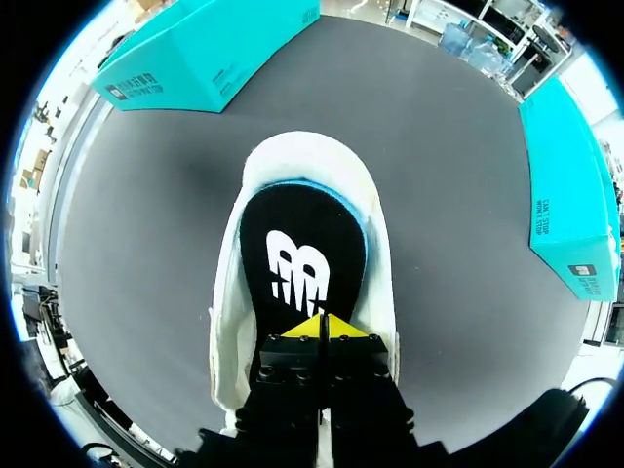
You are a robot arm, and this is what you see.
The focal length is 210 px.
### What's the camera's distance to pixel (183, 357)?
The depth is 16.4 centimeters.

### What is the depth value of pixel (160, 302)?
It's about 17.0 centimeters away.

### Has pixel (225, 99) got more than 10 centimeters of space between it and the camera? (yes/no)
yes

